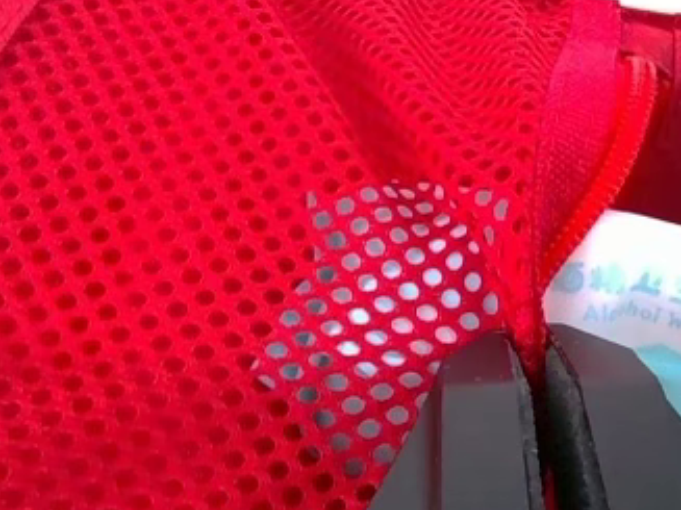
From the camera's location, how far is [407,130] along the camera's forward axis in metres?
0.121

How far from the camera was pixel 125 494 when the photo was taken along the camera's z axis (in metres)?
0.099

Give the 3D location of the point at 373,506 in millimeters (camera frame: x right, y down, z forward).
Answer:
(3, 21, 67)

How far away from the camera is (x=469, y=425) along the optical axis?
7.2 centimetres

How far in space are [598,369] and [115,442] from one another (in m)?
0.059

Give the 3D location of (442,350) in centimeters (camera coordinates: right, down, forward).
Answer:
(1.3, 1.2, 10.5)

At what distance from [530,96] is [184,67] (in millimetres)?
53

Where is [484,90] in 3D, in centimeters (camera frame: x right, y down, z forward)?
(2.2, -2.5, 12.1)

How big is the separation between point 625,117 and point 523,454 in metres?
0.065

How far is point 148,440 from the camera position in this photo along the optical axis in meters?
0.103

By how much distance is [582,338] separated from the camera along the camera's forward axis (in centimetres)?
9.5

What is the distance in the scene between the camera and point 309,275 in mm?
112

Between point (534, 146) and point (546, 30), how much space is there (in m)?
0.027

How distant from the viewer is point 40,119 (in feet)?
0.425

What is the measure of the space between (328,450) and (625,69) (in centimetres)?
6.9

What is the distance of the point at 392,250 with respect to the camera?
112 millimetres

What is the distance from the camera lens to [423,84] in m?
0.125

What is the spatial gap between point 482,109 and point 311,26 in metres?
0.034
